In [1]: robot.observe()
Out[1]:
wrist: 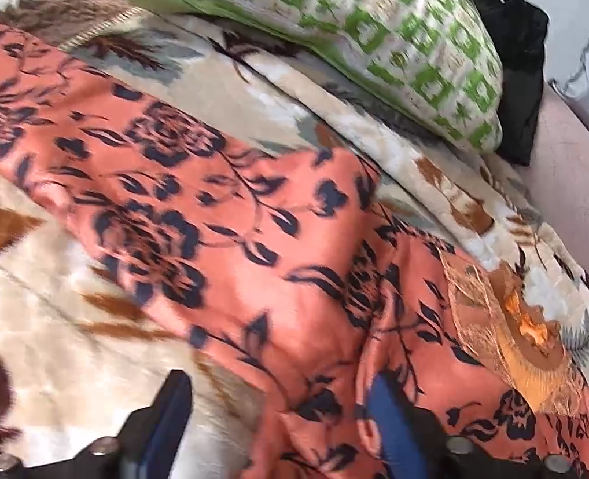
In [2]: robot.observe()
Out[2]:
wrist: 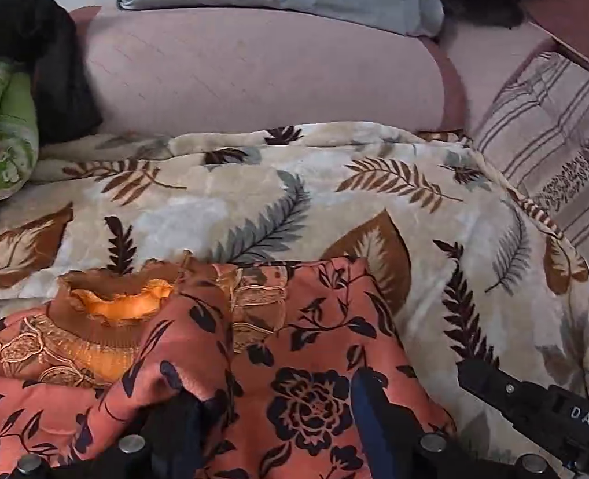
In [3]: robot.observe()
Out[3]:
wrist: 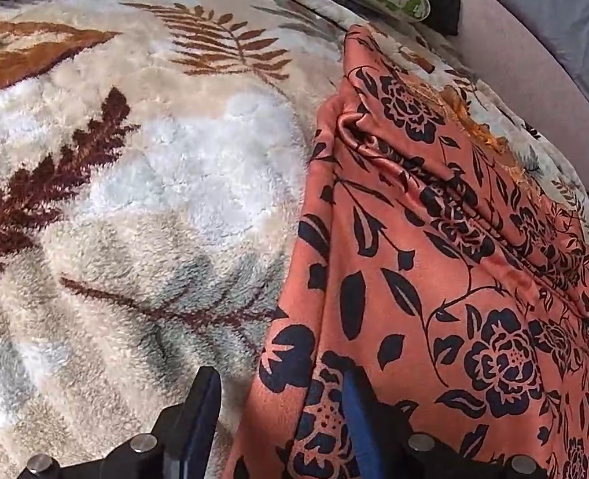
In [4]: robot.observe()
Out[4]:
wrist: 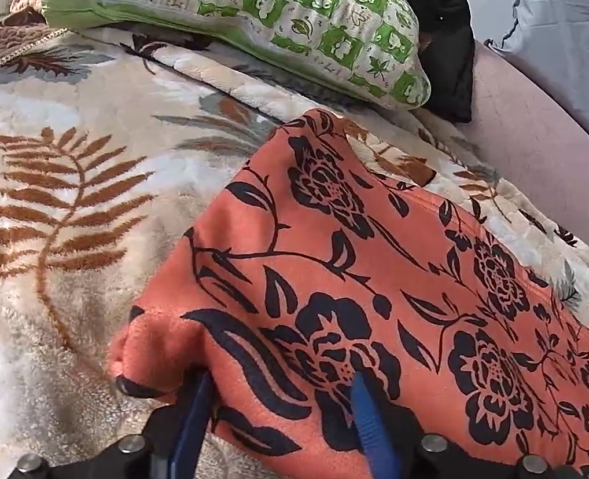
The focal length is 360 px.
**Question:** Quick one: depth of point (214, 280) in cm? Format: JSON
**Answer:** {"result_cm": 13.2}

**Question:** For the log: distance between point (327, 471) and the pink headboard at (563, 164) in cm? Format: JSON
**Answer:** {"result_cm": 63.5}

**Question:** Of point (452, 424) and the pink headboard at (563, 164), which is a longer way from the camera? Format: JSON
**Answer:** {"result": "pink headboard at (563, 164)"}

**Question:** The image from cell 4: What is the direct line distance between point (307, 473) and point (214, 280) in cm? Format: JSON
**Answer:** {"result_cm": 7.7}

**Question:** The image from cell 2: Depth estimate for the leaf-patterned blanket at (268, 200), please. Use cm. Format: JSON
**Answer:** {"result_cm": 44.2}

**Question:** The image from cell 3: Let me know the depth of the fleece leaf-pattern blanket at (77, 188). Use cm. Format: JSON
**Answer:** {"result_cm": 14.0}

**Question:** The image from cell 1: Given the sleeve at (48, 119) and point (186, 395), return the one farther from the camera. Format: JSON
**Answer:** {"result": "sleeve at (48, 119)"}

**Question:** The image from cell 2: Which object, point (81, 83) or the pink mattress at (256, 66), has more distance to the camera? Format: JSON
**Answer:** {"result": "pink mattress at (256, 66)"}

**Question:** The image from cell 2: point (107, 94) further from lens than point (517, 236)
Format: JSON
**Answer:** {"result": false}

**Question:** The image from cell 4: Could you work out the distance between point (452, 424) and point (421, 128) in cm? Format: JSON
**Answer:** {"result_cm": 43.7}

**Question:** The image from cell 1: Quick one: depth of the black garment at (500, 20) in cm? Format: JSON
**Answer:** {"result_cm": 41.2}

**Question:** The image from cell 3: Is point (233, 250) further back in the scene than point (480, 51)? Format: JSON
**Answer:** {"result": false}

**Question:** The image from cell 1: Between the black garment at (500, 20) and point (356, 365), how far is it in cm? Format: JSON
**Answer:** {"result_cm": 56.2}

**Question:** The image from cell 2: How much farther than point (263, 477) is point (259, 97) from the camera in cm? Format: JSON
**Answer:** {"result_cm": 31.3}

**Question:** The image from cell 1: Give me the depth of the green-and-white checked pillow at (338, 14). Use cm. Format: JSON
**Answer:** {"result_cm": 32.6}

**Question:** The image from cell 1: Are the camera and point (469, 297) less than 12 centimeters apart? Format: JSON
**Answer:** {"result": false}

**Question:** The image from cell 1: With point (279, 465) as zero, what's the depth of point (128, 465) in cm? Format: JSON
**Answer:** {"result_cm": -7.7}

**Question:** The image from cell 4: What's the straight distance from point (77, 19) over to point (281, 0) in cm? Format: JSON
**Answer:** {"result_cm": 25.2}

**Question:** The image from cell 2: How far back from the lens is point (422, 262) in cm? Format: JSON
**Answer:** {"result_cm": 43.0}

